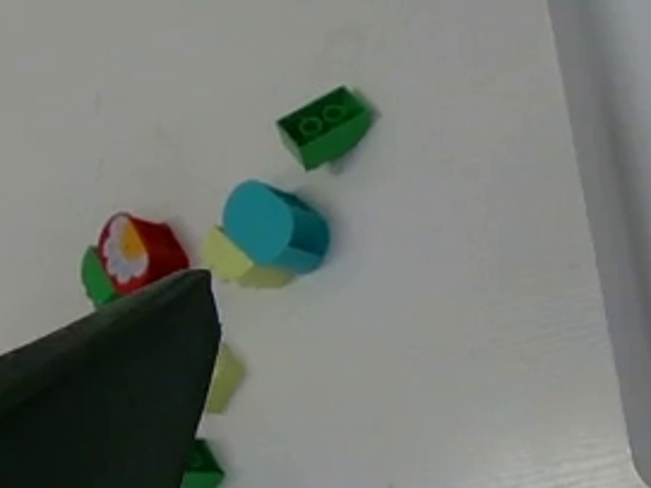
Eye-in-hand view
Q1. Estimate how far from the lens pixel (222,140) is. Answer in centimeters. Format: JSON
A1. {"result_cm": 64.1}

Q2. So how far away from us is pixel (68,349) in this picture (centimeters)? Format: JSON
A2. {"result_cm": 11.6}

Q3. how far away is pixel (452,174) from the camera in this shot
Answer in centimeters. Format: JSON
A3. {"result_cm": 50.7}

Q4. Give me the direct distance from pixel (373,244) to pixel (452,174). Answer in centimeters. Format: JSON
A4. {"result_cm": 6.2}

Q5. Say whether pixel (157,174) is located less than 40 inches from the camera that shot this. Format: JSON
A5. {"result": true}

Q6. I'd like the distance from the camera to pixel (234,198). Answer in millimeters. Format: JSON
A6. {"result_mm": 573}

